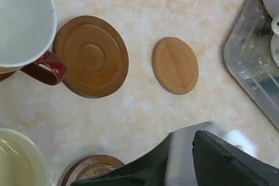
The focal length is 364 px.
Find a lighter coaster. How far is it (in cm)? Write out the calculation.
Location: (175, 66)
Edge pixels: (175, 37), (175, 93)
Size in the image = 93 - 37 = 56 px
Physical size ≈ 9.0 cm
Distance = focal length × physical size / size in the image = 364 × 9.0 / 56 = 58.5 cm
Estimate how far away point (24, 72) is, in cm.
38.8
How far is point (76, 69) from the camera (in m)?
0.46
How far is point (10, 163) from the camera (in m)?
0.37
